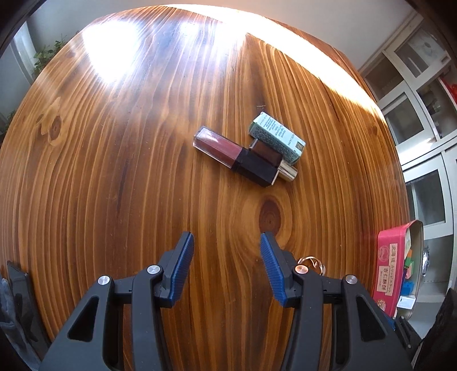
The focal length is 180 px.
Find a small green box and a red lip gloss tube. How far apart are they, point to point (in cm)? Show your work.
Small green box: pixel (265, 129), depth ≈ 17.7 cm
Red lip gloss tube: pixel (243, 161), depth ≈ 16.7 cm
Offset in the image plane ≈ 4.6 cm
Depth offset = 17.7 - 16.7 = 1.0 cm
Straight-line distance = √(offset in the image plane² + depth offset²) = √(4.6² + 1.0²) = 4.7 cm
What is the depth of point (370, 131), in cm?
28.3
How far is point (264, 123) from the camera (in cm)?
17.9
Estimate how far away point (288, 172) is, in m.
0.18
